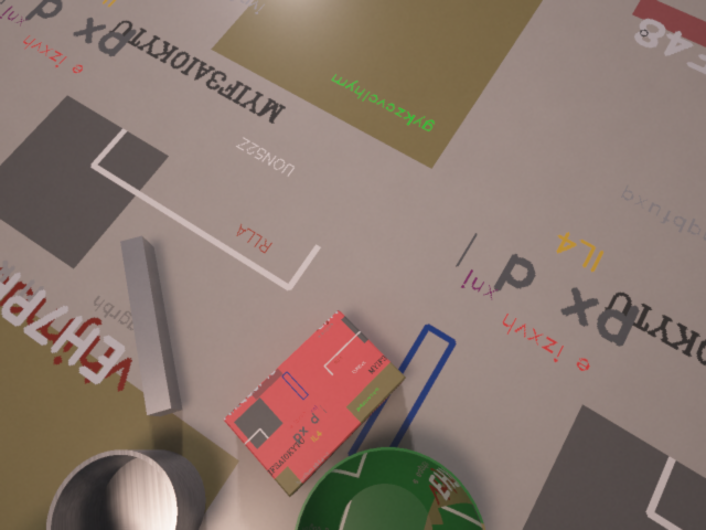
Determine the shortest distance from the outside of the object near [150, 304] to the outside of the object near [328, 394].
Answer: 3 cm
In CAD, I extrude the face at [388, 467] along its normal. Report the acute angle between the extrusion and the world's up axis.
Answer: 57 deg
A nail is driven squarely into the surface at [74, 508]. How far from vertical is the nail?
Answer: 89 deg
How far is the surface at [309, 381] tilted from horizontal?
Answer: 0 deg
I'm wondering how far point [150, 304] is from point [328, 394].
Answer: 11 cm
